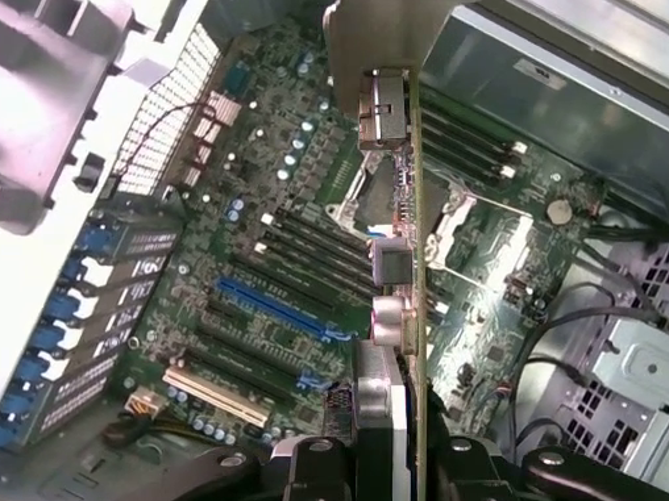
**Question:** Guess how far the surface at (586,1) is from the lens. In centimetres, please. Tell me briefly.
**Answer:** The depth at the surface at (586,1) is 41 centimeters.

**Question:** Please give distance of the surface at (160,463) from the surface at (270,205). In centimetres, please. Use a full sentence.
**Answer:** The direct distance between the surface at (160,463) and the surface at (270,205) works out to 20 centimeters.

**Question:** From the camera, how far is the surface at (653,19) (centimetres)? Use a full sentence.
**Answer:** The distance between the lens and the surface at (653,19) is 42 centimeters.

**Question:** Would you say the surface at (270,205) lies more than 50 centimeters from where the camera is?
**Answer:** nope

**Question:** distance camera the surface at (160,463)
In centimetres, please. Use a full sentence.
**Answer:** Seen from the camera, the surface at (160,463) lies at a depth of 36 centimeters.

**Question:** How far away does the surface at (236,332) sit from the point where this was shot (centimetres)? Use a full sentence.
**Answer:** Looking through the camera, the surface at (236,332) is about 41 centimeters away.

